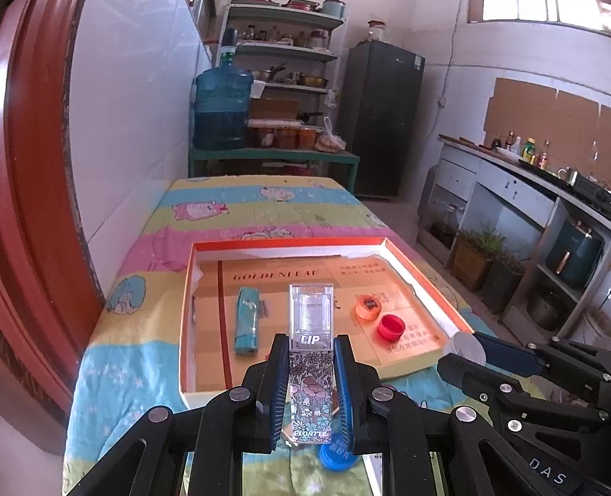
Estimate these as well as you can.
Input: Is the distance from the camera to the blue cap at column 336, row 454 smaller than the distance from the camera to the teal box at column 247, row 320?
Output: yes
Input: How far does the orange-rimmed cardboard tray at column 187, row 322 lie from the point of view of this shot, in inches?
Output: approximately 9.3 inches
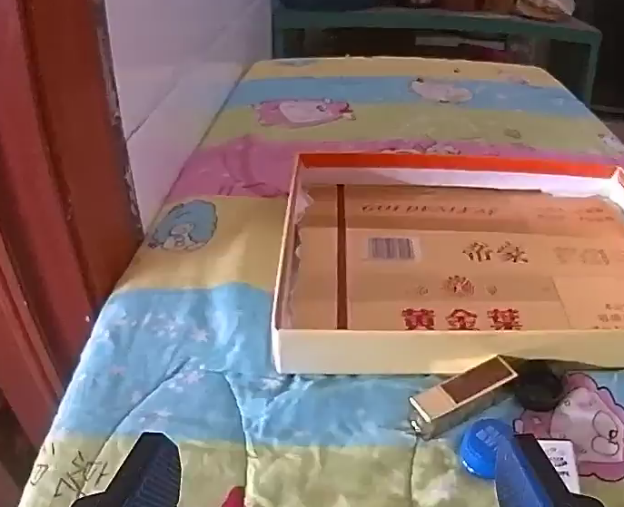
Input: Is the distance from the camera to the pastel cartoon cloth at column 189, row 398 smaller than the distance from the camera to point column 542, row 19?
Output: yes
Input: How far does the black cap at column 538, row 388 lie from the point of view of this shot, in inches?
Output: approximately 11.0 inches
